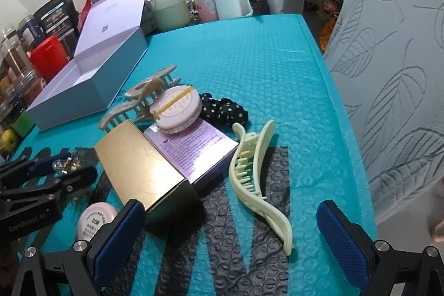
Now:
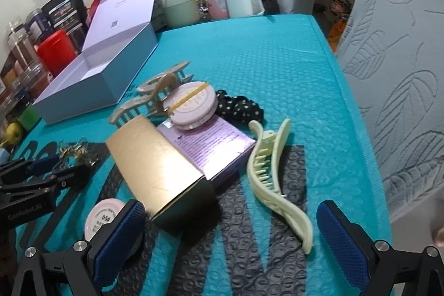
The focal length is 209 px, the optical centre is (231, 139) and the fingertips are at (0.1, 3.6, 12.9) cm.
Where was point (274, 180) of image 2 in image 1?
[255, 182]
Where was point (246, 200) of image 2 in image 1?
[230, 202]
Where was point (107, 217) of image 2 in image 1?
[97, 220]
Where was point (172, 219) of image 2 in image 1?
[156, 220]
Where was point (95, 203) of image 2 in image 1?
[86, 207]
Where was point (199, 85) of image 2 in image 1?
[184, 89]
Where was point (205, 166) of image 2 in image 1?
[189, 169]
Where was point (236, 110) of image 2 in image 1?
[220, 113]
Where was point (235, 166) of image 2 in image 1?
[218, 168]
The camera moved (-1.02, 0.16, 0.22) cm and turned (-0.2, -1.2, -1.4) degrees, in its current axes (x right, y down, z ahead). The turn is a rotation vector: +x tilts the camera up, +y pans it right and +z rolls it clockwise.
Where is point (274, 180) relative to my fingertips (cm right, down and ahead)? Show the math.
Same point in image 1: (255, 182)
Lens distortion: small
Corrected for the turn = (255, 182) rotated by (0.2, 1.2, 1.4) degrees = (258, 182)
Parallax in x = 258 - 274 = -16 px
Pixels from centre = 258 - 231 = 27 px
Depth = (focal length · move right - pixels from centre · move ahead) / parallax = (209 · (-1.02) - 27 · 0.22) / (-16) = (-213.18 - 5.94) / (-16) = -219.12 / (-16) = 13.7 cm
Right of the camera = (x - centre x) · depth / focal length = (274 - 231) · 13.7 / 209 = 2.8 cm
Down from the camera = (y - centre y) · depth / focal length = (180 - 139) · 13.7 / 209 = 2.7 cm
Offset = (right, down, depth) - fingertips = (2.8, 2.7, 13.7) - (0.1, 3.6, 12.9) = (2.7, -0.9, 0.8) cm
Between the fingers? maybe
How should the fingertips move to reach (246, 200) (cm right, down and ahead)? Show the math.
Same point in image 1: (230, 202)
Lens distortion: too large to triangulate
Depth by eye ≈ 14.4 cm
Right of the camera ≈ 1.1 cm
Down from the camera ≈ 4.4 cm
Offset = (right, down, depth) - fingertips = (1.1, 4.4, 14.4) - (0.1, 3.6, 12.9) = (1.0, 0.8, 1.5) cm
Between the fingers? maybe
